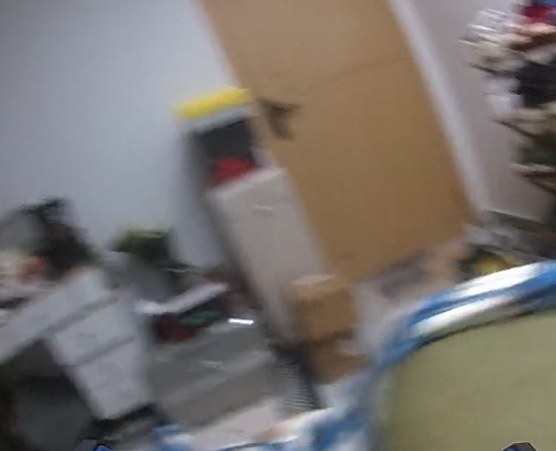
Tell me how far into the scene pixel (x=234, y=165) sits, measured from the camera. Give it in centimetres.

162.1 cm, roughly.

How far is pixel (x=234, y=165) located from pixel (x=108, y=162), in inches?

They're about 25.4 in apart.

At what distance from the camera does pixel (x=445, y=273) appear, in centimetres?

That's 178.9 cm.

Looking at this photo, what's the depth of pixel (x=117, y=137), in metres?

About 1.878 m from the camera.

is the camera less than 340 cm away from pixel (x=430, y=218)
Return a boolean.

true

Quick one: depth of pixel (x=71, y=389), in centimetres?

It's 171.3 cm away.

